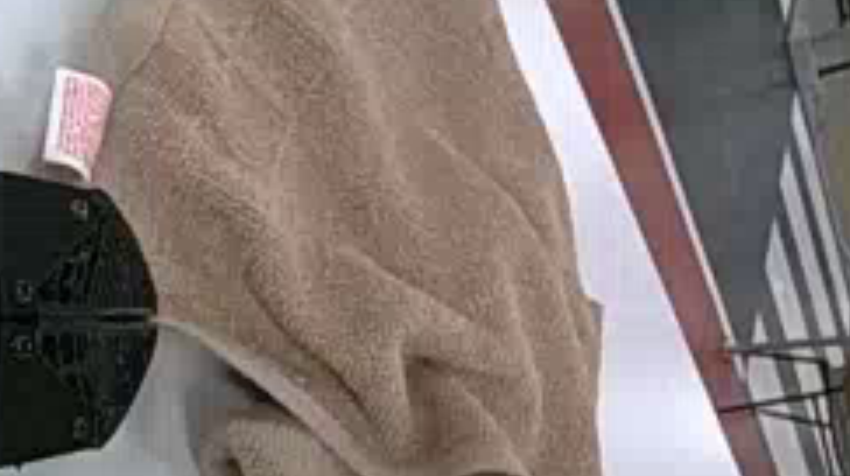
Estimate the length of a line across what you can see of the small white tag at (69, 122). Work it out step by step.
Actual size ≈ 1.4 cm
Opposite edges: (49, 118), (103, 131)
Size in pixels = √((103 - 49)² + (131 - 118)²) = 56 px
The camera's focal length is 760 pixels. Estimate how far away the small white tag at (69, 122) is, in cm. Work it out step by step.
Depth = focal length · actual size / size in pixels = 760 · 1.4 / 56 = 19.0 cm
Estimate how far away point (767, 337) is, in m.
4.216
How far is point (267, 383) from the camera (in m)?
0.217
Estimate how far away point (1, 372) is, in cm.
14.5
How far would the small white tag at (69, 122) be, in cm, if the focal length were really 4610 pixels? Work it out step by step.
Depth = focal length · actual size / size in pixels = 4610 · 1.4 / 56 = 115.2 cm
